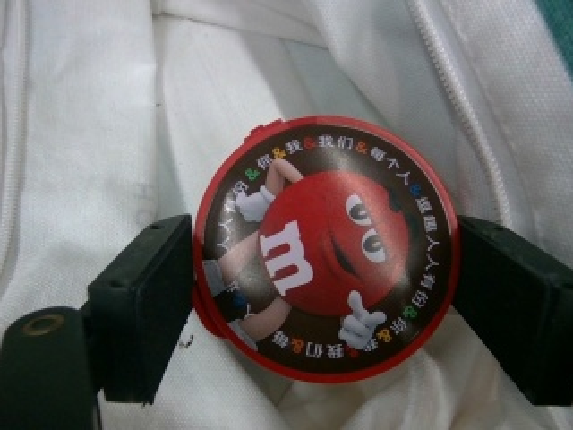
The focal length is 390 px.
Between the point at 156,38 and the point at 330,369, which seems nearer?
the point at 330,369

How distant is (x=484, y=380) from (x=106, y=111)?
6.61 inches

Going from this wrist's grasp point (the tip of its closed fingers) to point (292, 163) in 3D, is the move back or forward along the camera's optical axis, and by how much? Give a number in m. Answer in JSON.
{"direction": "back", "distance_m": 0.018}

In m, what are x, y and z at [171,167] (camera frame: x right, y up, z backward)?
(-0.050, 0.021, -0.168)

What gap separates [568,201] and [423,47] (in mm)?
53

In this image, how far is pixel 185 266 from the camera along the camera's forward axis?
82mm

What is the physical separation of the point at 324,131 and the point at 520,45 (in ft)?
0.15

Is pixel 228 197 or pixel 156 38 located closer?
pixel 228 197

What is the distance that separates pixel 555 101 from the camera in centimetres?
8.1

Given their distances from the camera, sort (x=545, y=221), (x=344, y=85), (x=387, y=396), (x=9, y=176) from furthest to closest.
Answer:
(x=344, y=85) → (x=9, y=176) → (x=387, y=396) → (x=545, y=221)

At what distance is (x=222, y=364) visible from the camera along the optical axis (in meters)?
0.14

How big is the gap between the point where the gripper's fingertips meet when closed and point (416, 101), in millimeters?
50

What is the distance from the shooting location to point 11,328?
0.06m

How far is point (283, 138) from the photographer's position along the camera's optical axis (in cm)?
9.5

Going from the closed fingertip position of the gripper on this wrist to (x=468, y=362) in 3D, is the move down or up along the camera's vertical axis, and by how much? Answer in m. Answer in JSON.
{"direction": "down", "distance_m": 0.038}

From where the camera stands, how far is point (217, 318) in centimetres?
8.5

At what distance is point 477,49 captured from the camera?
0.299 feet

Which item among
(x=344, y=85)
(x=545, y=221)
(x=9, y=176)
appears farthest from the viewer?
(x=344, y=85)

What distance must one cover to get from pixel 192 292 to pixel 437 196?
0.06 m

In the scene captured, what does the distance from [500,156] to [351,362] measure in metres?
0.06

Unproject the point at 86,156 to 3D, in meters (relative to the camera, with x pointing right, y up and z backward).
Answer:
(-0.078, 0.023, -0.151)

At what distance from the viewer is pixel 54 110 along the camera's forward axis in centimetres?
15.4

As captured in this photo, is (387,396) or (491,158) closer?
(491,158)

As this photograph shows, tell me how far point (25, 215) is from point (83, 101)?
0.169 feet

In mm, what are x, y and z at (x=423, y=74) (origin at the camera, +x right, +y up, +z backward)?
(38, 39, -108)

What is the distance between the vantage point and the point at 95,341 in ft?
0.21

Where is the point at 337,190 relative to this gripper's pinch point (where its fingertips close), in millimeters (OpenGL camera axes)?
(4, 12, 19)
